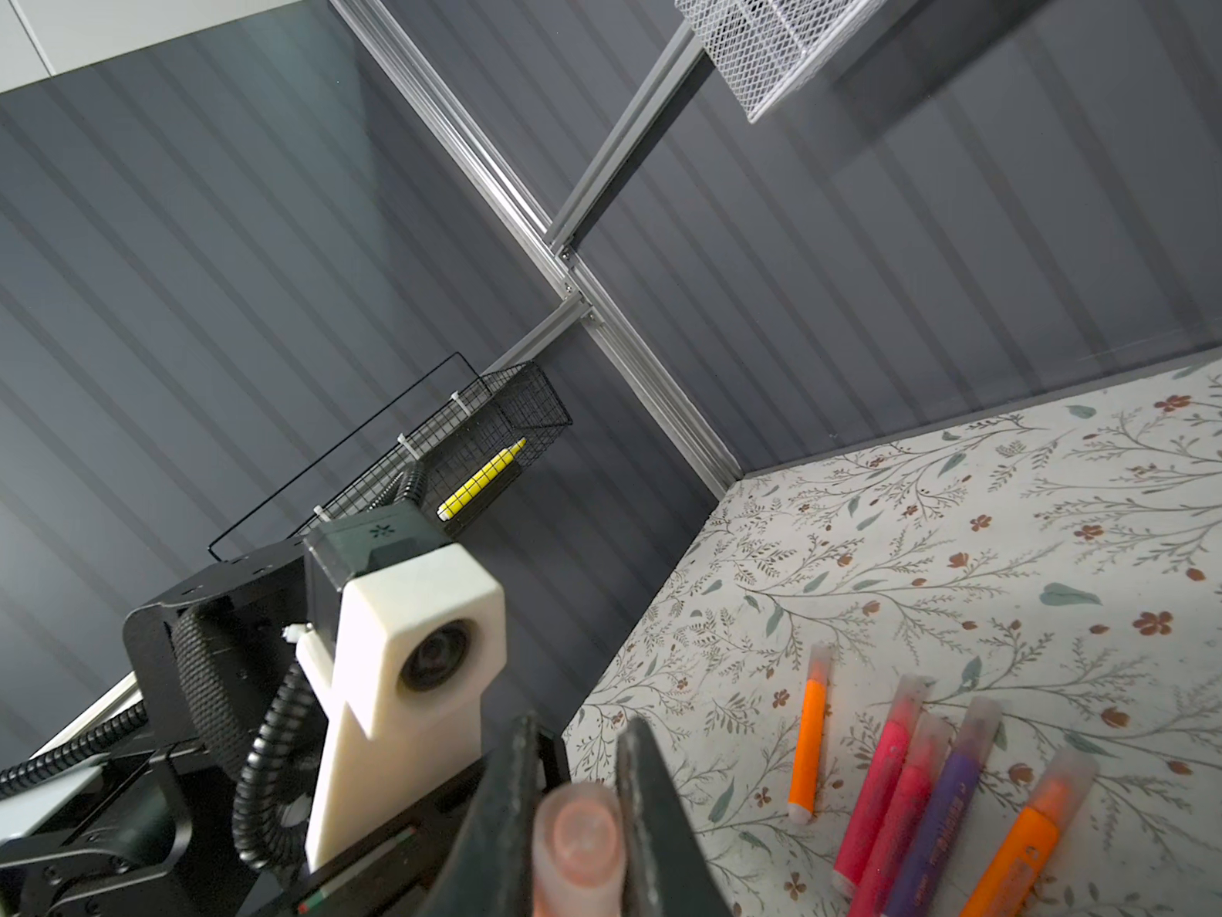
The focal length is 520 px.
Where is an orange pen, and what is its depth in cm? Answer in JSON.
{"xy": [809, 738], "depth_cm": 37.4}
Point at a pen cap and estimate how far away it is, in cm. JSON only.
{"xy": [1061, 789], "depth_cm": 25.5}
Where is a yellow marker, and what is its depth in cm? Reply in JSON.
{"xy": [501, 461], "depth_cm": 56.5}
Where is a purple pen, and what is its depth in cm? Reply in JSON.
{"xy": [917, 879], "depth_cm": 26.7}
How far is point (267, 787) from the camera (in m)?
0.140
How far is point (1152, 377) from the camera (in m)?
0.411
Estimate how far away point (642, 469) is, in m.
0.833
